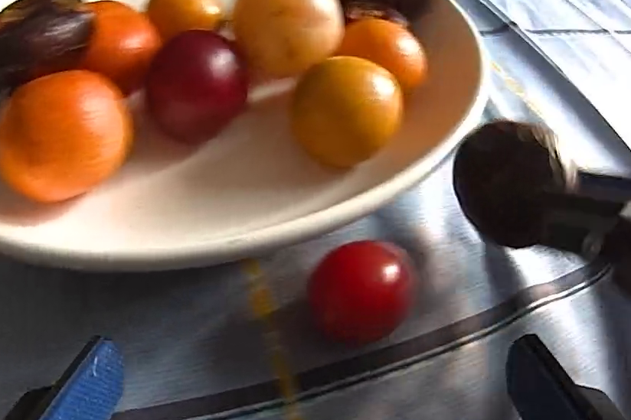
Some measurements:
So the gripper opens to 3.9cm. Is the red round fruit at (361, 291) narrow enough for it? Return a boolean.
True
Taking the red round fruit at (361, 291) as the reference point, is the white plate at (242, 194) to the right or to the left in the picture?
Left.
Which way along the image's horizontal axis does the orange at (63, 132) need to go to meet the white plate at (242, 194)? Reply with left or right.
Right.
With respect to the red round fruit at (361, 291), does the orange at (63, 132) appear down or up in the frame?
Up.
To drag the white plate at (242, 194) across to the red round fruit at (361, 291), does it go up or down in the image?
Down.
